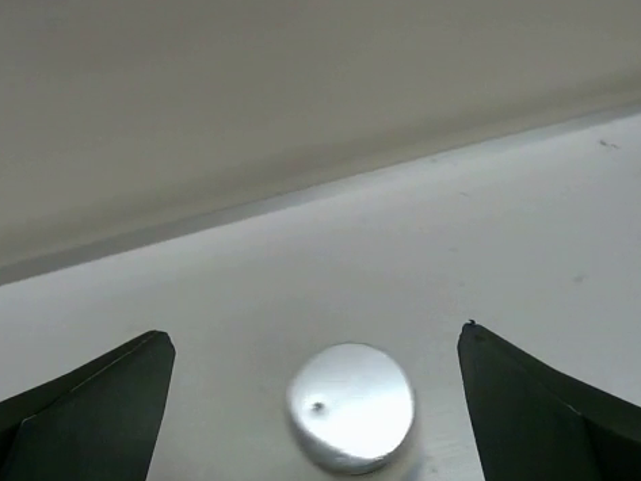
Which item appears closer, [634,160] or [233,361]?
[233,361]

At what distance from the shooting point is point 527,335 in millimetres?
381

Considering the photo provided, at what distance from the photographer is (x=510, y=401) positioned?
10.4 centimetres

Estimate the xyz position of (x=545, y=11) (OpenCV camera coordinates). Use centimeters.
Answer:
(16.6, -16.9, 39.7)

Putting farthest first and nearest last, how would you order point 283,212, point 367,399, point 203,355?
1. point 283,212
2. point 203,355
3. point 367,399

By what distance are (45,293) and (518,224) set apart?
0.420m

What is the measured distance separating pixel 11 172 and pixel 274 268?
227 mm

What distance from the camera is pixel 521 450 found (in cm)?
9.8

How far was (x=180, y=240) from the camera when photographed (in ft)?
1.604

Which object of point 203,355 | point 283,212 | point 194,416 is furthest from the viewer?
point 283,212

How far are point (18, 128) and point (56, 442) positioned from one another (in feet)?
1.253

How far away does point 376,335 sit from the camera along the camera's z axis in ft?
1.321

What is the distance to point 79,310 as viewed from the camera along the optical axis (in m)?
0.467

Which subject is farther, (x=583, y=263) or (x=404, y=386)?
(x=583, y=263)

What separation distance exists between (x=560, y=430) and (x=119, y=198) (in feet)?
1.541

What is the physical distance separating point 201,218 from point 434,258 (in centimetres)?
21.7

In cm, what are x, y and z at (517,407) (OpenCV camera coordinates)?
(3.8, 3.2, 10.0)

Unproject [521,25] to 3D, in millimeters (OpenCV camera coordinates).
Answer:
(151, -161, 404)

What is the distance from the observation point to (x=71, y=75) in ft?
1.229

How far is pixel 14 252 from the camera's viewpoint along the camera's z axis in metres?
0.522

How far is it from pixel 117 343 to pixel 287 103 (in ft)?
0.793

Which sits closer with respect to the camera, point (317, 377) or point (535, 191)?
point (317, 377)

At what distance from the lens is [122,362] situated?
0.116m
